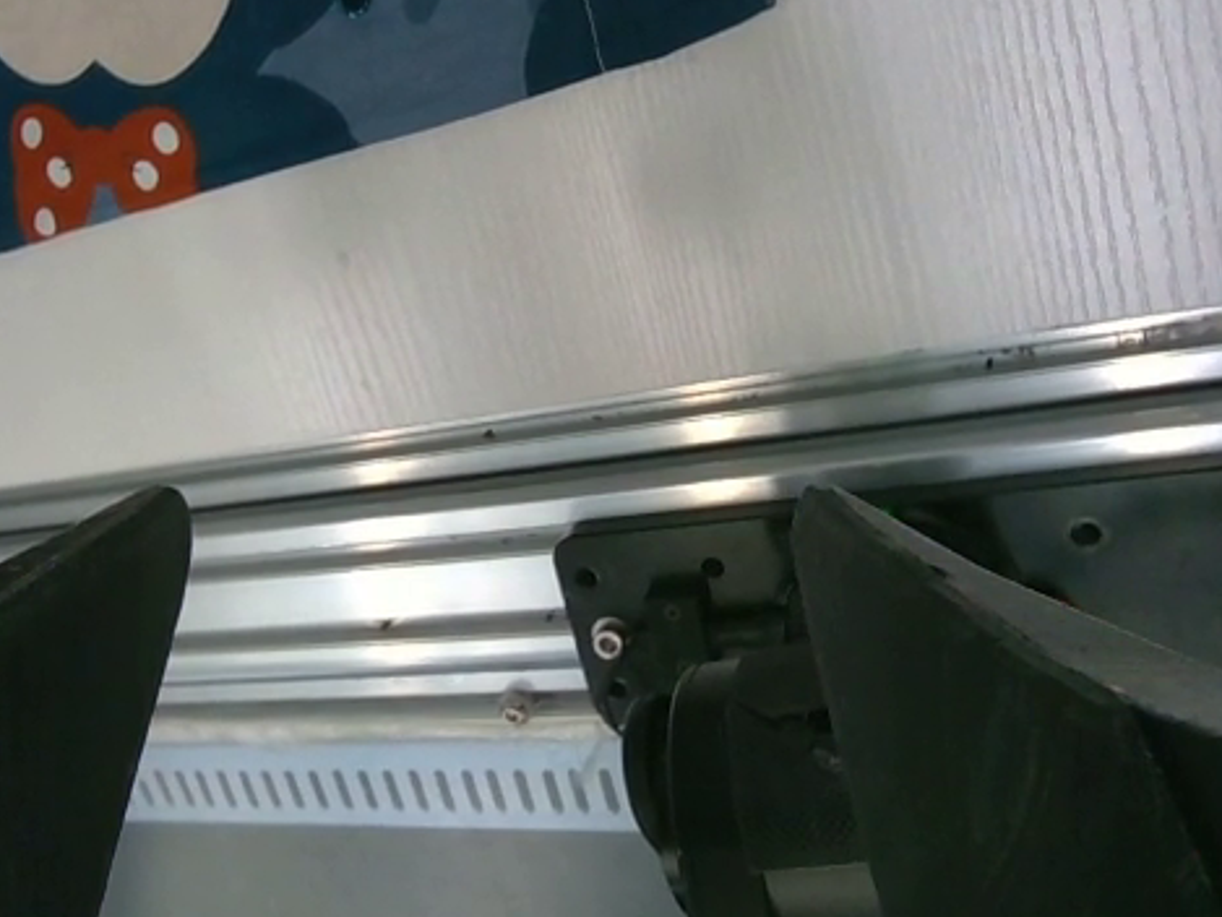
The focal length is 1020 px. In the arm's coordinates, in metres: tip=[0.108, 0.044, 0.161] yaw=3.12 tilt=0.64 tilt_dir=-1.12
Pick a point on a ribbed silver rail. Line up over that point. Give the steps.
Ribbed silver rail: pixel (462, 480)
Where the gripper would land: (669, 271)
Offset right in the image: about -0.064 m
Offset up in the image: about -0.077 m
Image right, in the arm's axes = (cos(yaw), sin(yaw)) = (cos(3.12), sin(3.12)) = (-1.000, 0.022)
Image up, in the arm's axes = (-sin(yaw), cos(yaw)) = (-0.022, -1.000)
Move = offset right * image right + offset up * image up = -0.064 * (-1.000, 0.022) + (-0.077) * (-0.022, -1.000) = (0.066, 0.076) m
New position = tip + move = (0.108, 0.044) + (0.066, 0.076) = (0.174, 0.120) m
Length of the move = sqrt(0.066^2 + 0.076^2) = 0.101 m
Lined up to begin with (within 0.02 m)? 0.101 >= 0.02, so no
